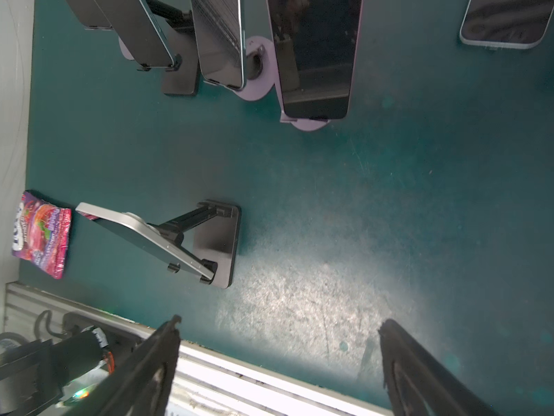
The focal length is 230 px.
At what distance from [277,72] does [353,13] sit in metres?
0.08

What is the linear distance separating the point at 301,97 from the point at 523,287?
285 millimetres

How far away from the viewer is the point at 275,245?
0.32m

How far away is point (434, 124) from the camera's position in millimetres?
256

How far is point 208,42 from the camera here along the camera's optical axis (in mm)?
269

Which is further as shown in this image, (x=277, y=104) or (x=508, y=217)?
(x=277, y=104)

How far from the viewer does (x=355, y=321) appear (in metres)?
0.29

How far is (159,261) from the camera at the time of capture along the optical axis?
15.54 inches

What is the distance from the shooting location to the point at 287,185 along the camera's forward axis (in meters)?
0.32

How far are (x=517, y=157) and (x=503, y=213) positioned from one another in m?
0.06

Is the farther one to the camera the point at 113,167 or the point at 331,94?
the point at 113,167

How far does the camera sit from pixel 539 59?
0.733ft

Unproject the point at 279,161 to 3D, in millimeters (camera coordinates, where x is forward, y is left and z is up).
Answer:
(320, -5, 61)

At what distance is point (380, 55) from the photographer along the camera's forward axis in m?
0.27

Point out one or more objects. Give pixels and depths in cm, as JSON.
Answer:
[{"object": "black phone stand", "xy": [216, 241], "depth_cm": 34.8}]

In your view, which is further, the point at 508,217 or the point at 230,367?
the point at 230,367

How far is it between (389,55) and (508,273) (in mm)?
257

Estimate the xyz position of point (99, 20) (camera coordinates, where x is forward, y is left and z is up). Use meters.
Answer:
(0.351, 0.271, 0.268)
